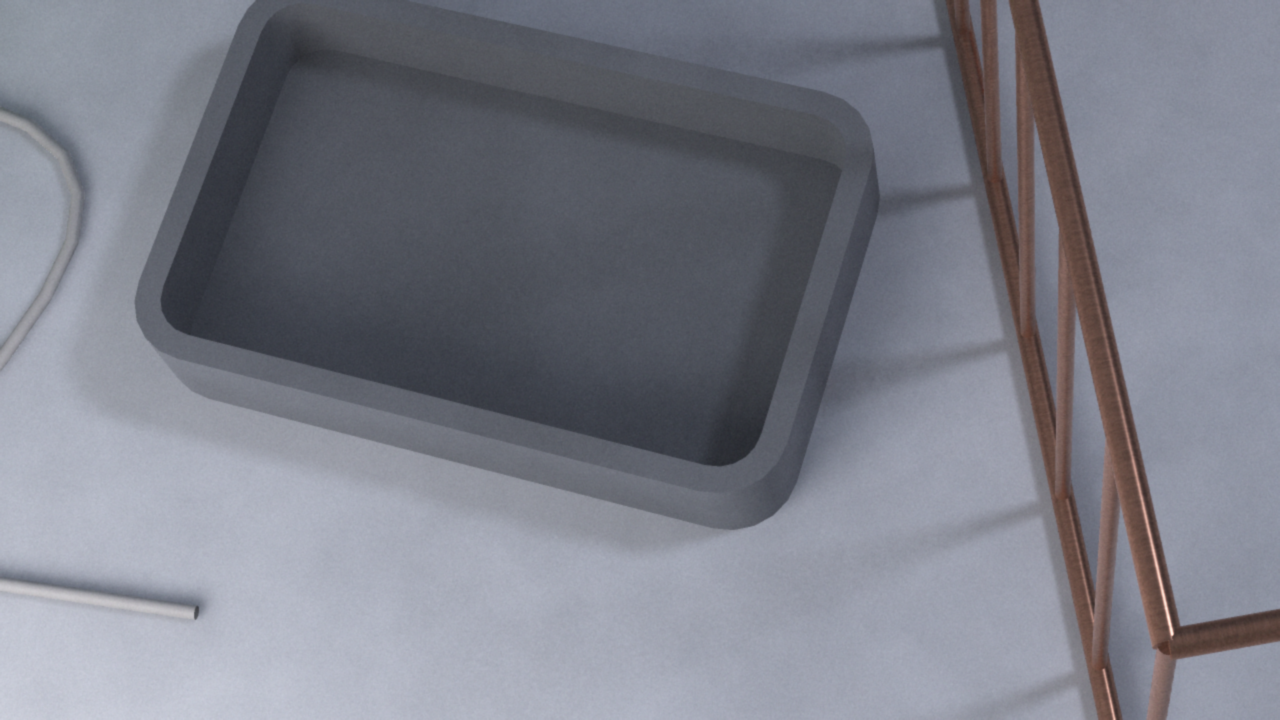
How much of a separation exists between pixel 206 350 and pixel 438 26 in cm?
10.9

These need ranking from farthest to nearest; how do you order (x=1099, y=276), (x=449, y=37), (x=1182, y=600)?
(x=449, y=37)
(x=1182, y=600)
(x=1099, y=276)

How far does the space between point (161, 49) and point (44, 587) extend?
0.163 m

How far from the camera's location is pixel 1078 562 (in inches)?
28.31

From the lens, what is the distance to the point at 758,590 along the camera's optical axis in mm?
735

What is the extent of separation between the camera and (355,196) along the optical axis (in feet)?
2.584

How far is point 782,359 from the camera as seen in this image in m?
0.754

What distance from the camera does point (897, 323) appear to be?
75.6 cm

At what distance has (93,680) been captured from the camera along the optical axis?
29.53 inches

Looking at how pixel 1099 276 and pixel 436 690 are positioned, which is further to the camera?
pixel 436 690

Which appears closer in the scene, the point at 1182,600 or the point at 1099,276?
the point at 1099,276

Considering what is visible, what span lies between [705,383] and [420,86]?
0.123m

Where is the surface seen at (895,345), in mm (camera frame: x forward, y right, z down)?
(754, 68, -4)

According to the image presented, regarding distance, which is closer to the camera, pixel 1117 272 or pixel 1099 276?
pixel 1099 276

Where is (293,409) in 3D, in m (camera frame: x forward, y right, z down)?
(0.758, -0.093, 0.013)

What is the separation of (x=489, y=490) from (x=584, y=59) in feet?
0.389

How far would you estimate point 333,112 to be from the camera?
798 millimetres

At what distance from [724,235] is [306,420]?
12.4cm

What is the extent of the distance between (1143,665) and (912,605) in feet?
0.198

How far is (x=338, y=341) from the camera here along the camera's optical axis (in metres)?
0.772

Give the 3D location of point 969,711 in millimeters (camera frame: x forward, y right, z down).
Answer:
(716, 83, 89)

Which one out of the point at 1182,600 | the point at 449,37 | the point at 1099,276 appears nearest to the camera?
the point at 1099,276

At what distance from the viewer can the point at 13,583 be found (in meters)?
0.759
